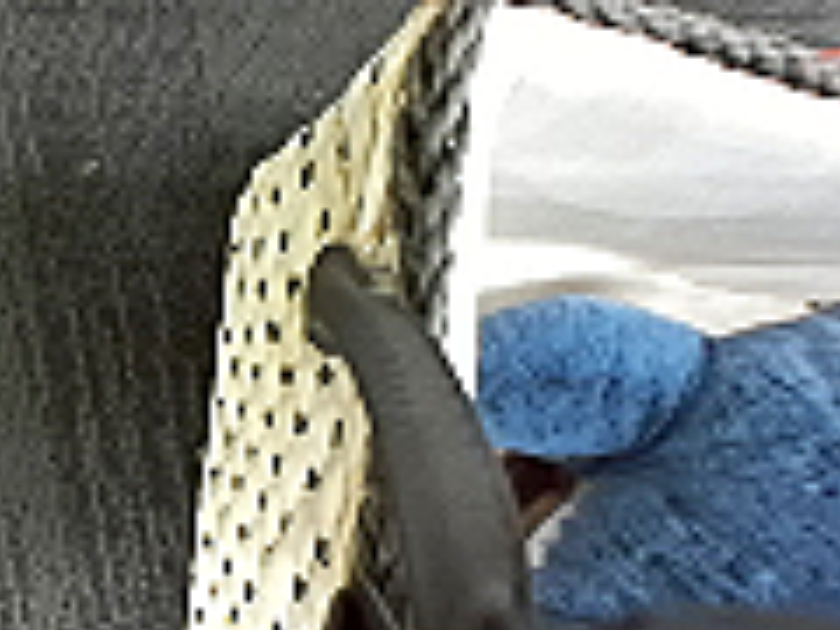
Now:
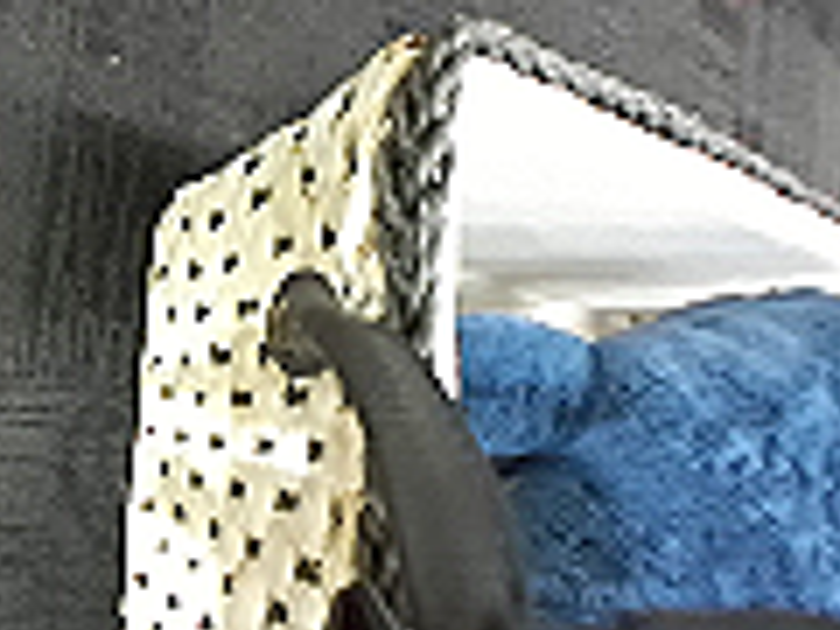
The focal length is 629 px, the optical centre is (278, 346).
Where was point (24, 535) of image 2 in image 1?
out of view
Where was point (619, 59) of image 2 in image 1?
out of view
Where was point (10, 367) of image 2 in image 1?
out of view
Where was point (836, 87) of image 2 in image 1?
out of view
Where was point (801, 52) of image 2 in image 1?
out of view
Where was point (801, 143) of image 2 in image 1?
out of view
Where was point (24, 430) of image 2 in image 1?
out of view
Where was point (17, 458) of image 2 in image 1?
out of view
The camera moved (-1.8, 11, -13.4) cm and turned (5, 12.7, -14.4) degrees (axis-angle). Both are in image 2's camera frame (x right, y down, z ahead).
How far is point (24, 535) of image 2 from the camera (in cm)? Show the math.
Same point in image 1: out of view, so can't triangulate
Depth ≈ 38.6 cm
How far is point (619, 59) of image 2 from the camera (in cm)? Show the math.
Same point in image 1: out of view, so can't triangulate
Depth ≈ 74.7 cm
